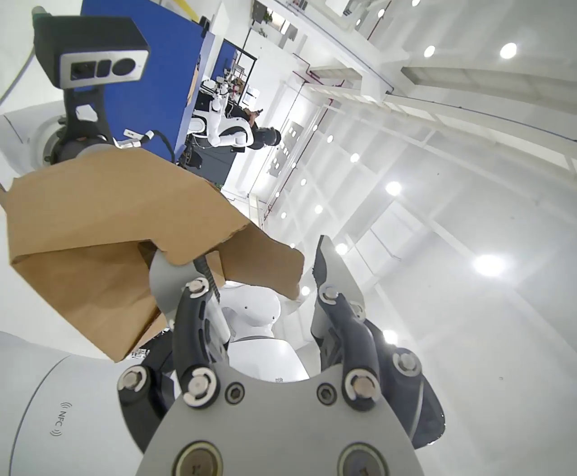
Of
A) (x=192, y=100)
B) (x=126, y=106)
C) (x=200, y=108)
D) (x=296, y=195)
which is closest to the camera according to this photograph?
(x=126, y=106)

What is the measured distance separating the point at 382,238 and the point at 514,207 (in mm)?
2391

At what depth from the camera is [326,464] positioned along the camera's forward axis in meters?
0.047

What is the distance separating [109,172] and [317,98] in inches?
386.87

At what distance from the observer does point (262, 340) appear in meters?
0.407

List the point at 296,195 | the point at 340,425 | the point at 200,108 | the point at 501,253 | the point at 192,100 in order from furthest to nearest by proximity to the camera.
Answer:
the point at 296,195, the point at 501,253, the point at 200,108, the point at 192,100, the point at 340,425

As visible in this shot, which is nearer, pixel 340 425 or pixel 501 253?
pixel 340 425

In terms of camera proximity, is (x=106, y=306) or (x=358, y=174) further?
(x=358, y=174)

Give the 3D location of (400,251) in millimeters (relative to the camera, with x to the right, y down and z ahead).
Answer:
(2624, 170, 4706)

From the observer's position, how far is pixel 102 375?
295 mm

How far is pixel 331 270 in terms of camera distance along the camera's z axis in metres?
0.103

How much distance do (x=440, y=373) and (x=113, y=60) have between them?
4854 mm

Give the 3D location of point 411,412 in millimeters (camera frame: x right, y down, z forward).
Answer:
(40, 51, 62)

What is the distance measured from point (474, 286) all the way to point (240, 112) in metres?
4.422

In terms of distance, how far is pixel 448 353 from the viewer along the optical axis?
3.426 m

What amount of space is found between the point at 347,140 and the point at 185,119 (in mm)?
7148

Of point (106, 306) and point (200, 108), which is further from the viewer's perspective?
point (200, 108)

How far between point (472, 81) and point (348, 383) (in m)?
6.218

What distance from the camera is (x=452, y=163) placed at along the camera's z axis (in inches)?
169.14

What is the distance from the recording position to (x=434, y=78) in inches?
180.83

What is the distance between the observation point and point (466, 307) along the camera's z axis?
3.447m

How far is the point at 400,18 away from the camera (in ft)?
16.076

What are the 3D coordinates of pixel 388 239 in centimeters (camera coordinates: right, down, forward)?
(251.8, -11.4, 500.1)
